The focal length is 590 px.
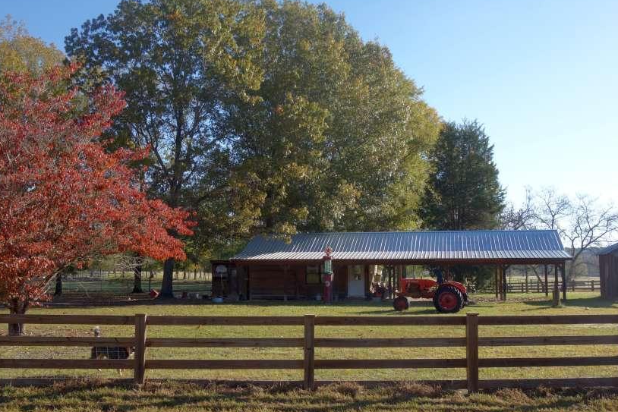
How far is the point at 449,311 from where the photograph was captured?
71.2ft

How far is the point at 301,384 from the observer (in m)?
8.33

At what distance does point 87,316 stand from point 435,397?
197 inches

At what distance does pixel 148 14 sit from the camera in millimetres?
31019

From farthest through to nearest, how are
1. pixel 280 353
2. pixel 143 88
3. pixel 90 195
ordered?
pixel 143 88 > pixel 90 195 > pixel 280 353

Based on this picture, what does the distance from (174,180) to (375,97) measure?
48.2 feet

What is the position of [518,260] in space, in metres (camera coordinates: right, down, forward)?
(10.26, 2.69, 29.33)

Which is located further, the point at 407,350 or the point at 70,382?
the point at 407,350

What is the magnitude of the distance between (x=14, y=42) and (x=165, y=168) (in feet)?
41.8

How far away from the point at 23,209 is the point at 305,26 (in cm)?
2689

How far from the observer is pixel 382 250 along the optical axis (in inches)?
1262

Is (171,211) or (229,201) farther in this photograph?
(229,201)

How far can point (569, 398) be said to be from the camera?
8.06 m

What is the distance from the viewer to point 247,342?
27.2 feet

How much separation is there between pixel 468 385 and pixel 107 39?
29.3 m

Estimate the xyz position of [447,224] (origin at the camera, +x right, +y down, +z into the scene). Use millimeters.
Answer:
(11092, 1465, 47663)

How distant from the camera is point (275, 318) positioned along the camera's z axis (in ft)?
28.0

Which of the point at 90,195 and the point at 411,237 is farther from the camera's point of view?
the point at 411,237

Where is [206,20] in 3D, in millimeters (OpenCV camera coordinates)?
(-5347, -9690, 30651)

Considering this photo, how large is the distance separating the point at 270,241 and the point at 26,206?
2231 centimetres

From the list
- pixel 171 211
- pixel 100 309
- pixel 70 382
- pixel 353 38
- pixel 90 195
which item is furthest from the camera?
pixel 353 38

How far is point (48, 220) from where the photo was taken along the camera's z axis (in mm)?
13061

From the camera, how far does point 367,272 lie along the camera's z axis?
107 ft
